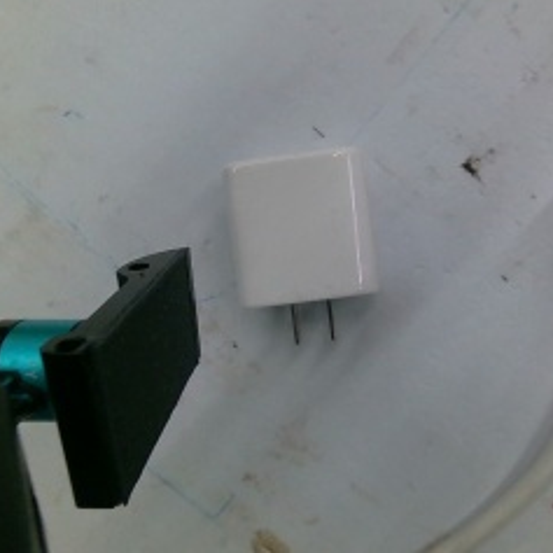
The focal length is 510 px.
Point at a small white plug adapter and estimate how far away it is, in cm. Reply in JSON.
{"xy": [299, 227], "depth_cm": 16.3}
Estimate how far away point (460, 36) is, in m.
0.186
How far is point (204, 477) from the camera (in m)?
0.193
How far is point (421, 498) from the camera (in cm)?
19.0
